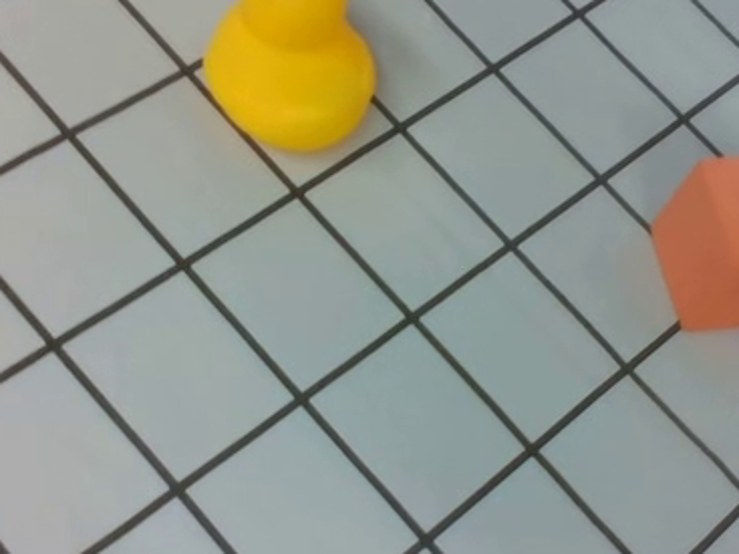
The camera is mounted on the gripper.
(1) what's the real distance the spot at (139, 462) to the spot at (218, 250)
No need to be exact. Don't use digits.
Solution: Sixty-six millimetres.
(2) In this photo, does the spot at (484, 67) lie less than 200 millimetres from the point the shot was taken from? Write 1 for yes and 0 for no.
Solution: 0
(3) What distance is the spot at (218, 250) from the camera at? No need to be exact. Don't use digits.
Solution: Three hundred forty millimetres.
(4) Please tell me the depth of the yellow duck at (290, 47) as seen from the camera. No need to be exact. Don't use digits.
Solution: Three hundred forty-two millimetres.
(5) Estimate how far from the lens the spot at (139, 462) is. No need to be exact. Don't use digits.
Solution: Three hundred seven millimetres.
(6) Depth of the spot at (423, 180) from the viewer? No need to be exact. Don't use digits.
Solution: Three hundred sixty-five millimetres.
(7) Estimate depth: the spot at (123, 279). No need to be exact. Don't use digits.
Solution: Three hundred thirty-one millimetres.
